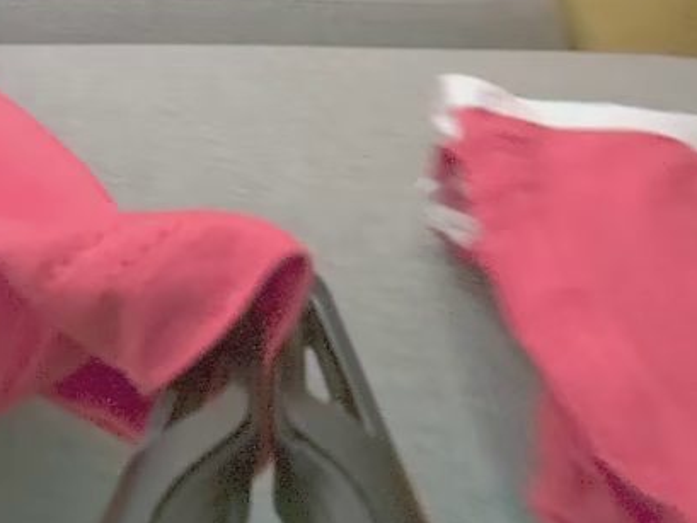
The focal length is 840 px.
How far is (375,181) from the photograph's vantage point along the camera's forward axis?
282 mm

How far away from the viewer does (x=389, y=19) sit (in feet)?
1.736

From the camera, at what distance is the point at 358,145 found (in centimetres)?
30.0

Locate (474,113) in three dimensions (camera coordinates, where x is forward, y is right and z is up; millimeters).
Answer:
(221, 32, 38)

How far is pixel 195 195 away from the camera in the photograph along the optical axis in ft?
0.861

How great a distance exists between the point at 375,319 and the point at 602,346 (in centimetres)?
7.3

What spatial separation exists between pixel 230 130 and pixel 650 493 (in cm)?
20.3

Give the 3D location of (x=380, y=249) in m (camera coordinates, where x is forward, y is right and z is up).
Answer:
(0.252, 0.009, 0.004)

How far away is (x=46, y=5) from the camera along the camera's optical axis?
498 mm

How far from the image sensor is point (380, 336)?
0.735 ft

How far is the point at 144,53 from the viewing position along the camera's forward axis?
35.0cm

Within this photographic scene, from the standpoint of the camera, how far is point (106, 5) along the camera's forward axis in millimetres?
502

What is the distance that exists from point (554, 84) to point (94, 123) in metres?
0.202

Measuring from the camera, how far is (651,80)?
396 mm

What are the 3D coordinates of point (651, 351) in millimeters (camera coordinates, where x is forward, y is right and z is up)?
(173, 59, -18)

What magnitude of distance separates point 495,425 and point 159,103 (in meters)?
0.179
